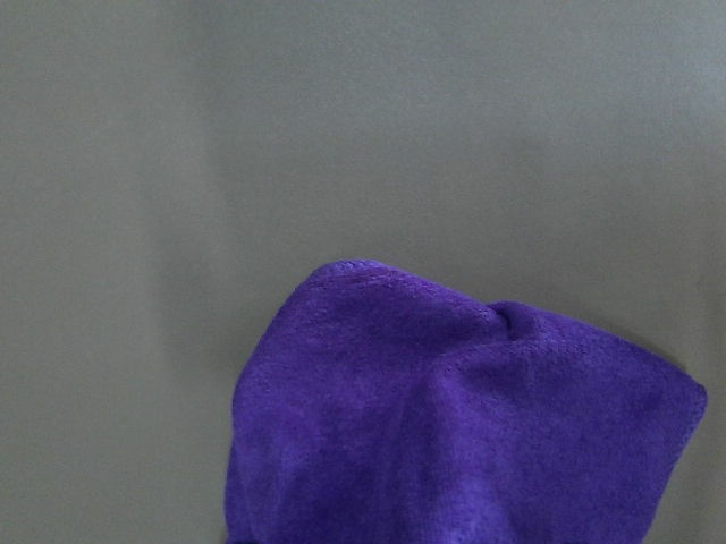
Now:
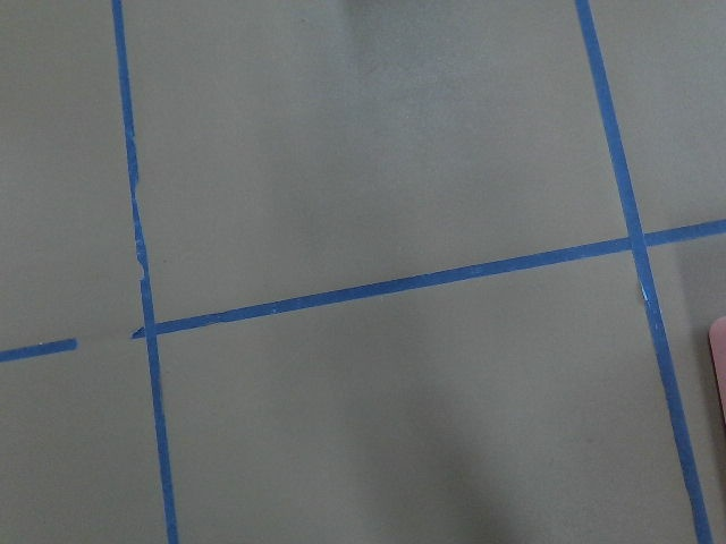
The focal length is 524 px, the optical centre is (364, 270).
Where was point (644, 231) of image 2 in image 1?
out of view
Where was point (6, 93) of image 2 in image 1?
out of view
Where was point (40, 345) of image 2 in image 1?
out of view
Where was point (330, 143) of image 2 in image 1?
out of view
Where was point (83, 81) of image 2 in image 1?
out of view
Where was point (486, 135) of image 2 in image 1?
out of view
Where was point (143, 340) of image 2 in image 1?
out of view
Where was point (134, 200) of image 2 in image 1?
out of view
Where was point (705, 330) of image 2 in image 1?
out of view
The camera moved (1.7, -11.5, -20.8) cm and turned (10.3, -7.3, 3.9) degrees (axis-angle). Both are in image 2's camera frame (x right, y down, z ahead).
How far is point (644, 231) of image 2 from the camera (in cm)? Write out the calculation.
Match in image 1: out of view, so can't triangulate
Depth by eye: about 39.4 cm
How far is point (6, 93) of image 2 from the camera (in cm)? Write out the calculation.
Match in image 1: out of view, so can't triangulate
Depth by eye: about 50.5 cm
